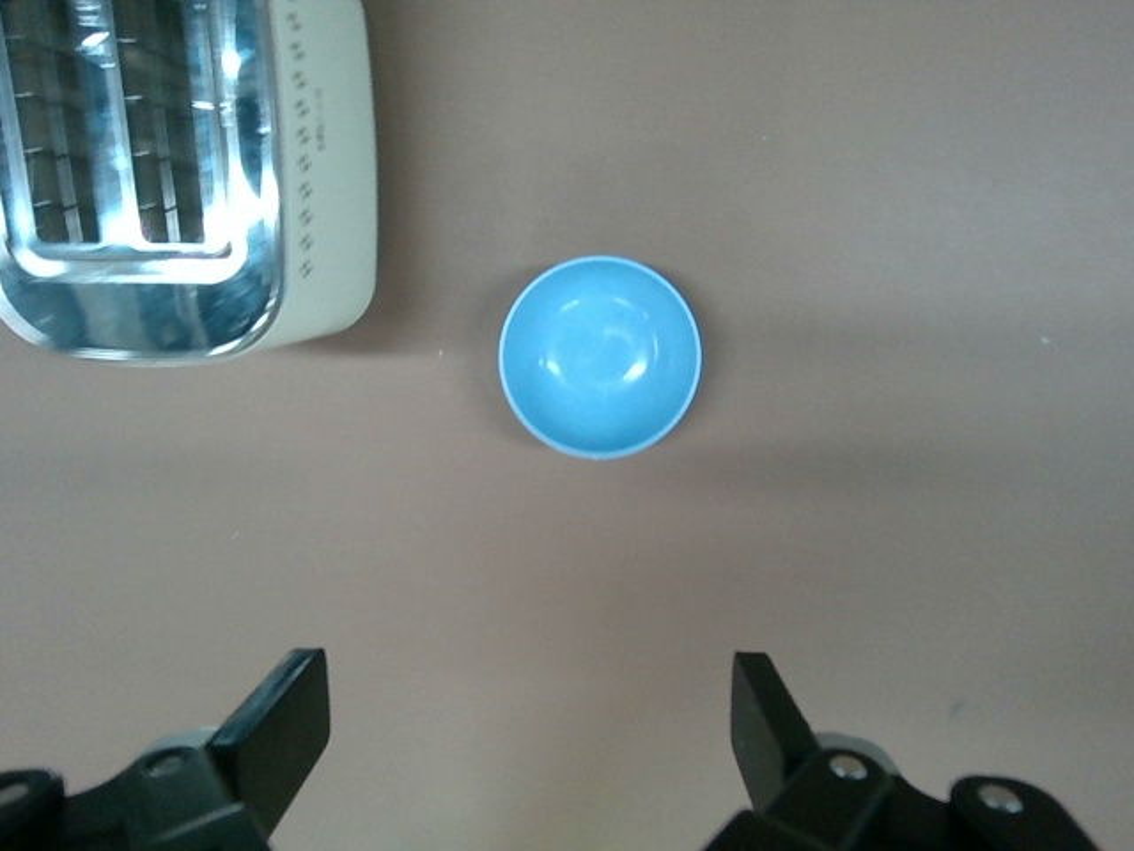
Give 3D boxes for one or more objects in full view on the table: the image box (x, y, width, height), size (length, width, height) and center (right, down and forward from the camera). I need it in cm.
blue bowl: [498, 257, 204, 202], [13.5, 13.5, 4.2], [2.3, -4.9, 49.2] cm

